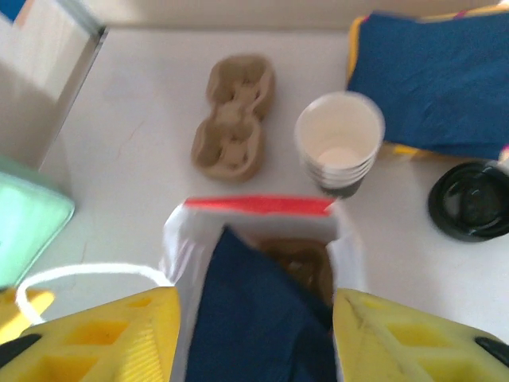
Q: If a tool must reach the brown cup carrier from the side facing the loose black lid, is that right or left, from the camera's view?
A: right
Q: If a person described the brown cup carrier as being to the left of the loose black lid here, did they make an error?
A: no
